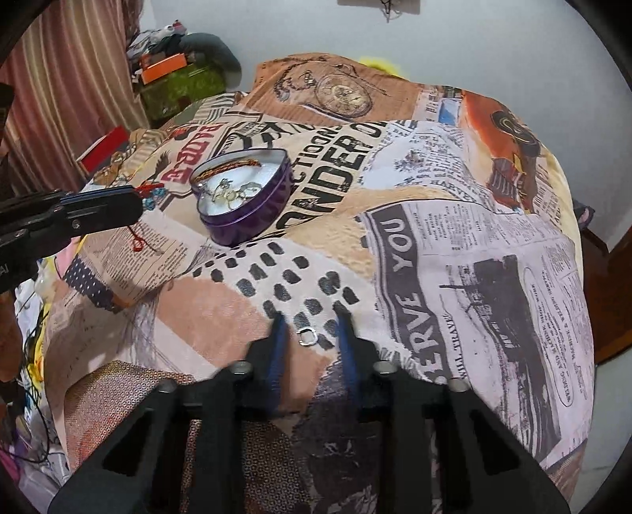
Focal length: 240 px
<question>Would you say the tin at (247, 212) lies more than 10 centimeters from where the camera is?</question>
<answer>yes</answer>
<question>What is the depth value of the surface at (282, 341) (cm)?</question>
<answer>That's 10.2 centimeters.</answer>
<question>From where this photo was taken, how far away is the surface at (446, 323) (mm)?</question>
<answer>Roughly 117 millimeters from the viewpoint.</answer>
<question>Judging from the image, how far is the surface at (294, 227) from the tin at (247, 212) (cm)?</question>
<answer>Looks like 4.0 centimeters.</answer>
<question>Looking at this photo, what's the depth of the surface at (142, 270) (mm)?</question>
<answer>Estimated at 181 millimeters.</answer>
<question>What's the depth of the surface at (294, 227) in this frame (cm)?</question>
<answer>17.7 centimeters.</answer>
